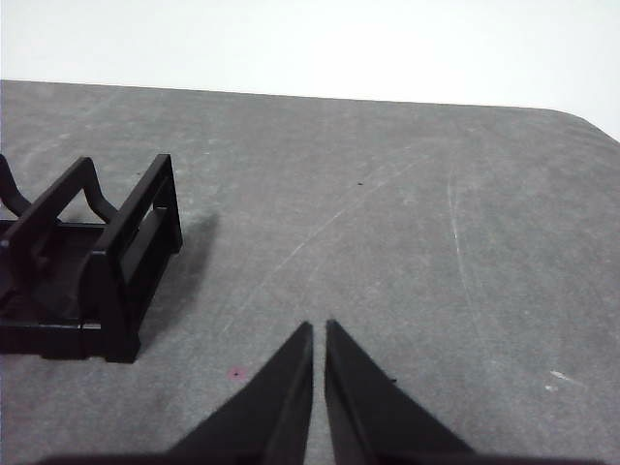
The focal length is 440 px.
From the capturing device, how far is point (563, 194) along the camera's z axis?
1.506 feet

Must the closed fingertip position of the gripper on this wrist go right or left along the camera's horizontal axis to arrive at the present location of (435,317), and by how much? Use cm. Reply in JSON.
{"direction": "right", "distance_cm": 7.9}

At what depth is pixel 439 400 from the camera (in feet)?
0.79

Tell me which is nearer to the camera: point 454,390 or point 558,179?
point 454,390

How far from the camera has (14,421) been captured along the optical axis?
0.22m

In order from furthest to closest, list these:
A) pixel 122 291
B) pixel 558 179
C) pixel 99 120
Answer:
pixel 99 120 > pixel 558 179 > pixel 122 291

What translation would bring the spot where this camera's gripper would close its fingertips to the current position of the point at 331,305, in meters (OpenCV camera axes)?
(0.009, 0.022, 0.177)

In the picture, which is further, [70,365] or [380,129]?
[380,129]

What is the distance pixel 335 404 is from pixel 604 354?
0.834 feet

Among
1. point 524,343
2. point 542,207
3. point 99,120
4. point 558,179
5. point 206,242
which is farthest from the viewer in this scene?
point 99,120

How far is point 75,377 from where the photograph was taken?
0.797ft

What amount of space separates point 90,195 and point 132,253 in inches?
2.80

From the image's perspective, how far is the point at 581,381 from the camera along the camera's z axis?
258mm

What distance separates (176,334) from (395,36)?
0.54 meters

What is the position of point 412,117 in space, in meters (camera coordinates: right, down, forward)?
(0.138, -0.166, 0.640)

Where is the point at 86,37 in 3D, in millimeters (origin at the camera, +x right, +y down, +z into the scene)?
(-340, -285, 645)

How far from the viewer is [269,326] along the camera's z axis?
0.28m

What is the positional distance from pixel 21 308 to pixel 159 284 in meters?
0.08

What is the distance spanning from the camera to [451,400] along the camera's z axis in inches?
9.55

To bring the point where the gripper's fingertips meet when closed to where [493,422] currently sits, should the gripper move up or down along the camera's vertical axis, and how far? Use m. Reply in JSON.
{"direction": "down", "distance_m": 0.072}

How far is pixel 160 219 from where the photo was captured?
0.30 m

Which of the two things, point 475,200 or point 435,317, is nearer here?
point 435,317

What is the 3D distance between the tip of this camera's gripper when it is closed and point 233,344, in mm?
159

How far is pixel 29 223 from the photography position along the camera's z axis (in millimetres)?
232

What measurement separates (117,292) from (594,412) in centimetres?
26.5

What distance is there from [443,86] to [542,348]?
49.9 cm

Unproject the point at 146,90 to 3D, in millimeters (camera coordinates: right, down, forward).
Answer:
(-260, -214, 668)
